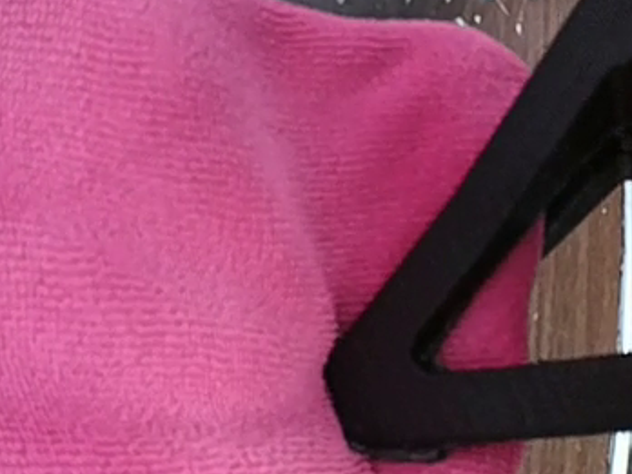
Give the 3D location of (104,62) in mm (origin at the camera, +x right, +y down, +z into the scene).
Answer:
(-27, -22, 72)

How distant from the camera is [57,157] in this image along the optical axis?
0.224 ft

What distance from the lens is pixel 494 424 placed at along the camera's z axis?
7.2cm

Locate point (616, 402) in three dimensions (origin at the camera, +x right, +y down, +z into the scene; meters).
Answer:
(0.034, 0.019, 0.062)

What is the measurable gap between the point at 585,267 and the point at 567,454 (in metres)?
0.057

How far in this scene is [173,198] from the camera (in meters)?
0.077

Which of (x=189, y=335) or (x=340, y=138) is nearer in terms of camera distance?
(x=189, y=335)

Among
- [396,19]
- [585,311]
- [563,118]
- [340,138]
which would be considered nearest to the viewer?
[563,118]

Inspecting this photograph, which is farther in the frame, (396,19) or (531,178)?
(396,19)

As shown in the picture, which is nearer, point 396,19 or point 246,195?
point 246,195

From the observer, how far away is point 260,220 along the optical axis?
0.084 meters

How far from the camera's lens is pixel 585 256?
171mm

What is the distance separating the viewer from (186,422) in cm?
7.0

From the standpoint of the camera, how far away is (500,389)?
0.072m

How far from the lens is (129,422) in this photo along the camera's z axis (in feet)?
0.217

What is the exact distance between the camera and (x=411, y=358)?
8.2 cm

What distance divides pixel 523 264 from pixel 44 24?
0.238 feet

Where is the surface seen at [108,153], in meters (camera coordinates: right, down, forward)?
(-0.026, -0.010, 0.072)

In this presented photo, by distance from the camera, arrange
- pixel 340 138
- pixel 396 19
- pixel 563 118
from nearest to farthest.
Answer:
pixel 563 118
pixel 340 138
pixel 396 19

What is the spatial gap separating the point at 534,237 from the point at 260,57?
0.161 ft

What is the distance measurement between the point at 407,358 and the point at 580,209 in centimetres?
4.1

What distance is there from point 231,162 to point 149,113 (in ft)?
0.043

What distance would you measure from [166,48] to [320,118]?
0.092 feet
